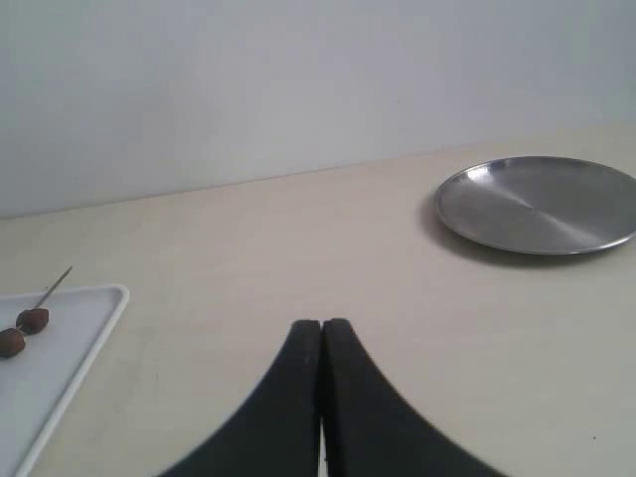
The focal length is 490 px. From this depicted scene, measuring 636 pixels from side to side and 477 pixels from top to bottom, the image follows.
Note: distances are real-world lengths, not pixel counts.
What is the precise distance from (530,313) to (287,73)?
42.0 cm

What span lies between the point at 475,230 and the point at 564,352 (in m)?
0.171

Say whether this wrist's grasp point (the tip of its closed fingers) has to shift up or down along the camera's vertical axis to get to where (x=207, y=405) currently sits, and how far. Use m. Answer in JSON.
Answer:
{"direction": "down", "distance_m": 0.103}

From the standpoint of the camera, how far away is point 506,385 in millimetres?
339

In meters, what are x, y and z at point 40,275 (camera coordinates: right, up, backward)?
(-0.313, -0.064, -0.561)

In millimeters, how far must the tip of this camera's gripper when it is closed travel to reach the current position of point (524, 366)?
281

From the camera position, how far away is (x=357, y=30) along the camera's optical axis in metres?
0.619

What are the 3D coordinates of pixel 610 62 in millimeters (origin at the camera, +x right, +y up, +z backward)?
(389, 208, -655)

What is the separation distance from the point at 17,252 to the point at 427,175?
1.739 ft

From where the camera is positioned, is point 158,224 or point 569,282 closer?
point 569,282

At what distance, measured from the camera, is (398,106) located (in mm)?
674

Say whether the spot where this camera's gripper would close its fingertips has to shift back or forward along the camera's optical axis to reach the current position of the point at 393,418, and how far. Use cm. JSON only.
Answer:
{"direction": "back", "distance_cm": 4.5}

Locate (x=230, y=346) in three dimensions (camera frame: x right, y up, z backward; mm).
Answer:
(-73, -107, -411)

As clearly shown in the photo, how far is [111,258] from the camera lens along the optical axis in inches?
22.43

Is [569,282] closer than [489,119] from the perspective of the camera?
Yes

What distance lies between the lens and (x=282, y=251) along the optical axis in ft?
1.734

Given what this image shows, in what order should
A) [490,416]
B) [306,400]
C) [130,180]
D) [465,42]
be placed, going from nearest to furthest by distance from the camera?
[306,400]
[490,416]
[465,42]
[130,180]

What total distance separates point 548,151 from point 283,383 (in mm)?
658

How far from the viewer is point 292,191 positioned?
662mm

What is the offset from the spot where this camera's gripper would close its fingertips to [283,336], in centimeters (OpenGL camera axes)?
(-3.0, -6.5, -29.3)

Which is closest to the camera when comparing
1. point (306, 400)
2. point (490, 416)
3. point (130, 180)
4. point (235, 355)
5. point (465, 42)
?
point (306, 400)

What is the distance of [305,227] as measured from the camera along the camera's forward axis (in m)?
0.569

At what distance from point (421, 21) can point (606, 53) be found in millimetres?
252

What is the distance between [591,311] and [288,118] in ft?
1.440

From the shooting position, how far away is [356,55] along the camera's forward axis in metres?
0.635

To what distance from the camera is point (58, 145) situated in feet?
2.242

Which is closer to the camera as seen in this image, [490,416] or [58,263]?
[490,416]
